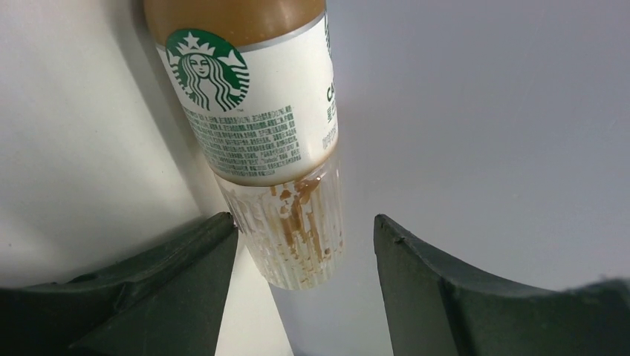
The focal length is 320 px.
<question>The bottle within 9 in of the fingers' ends?</question>
<answer>Yes</answer>
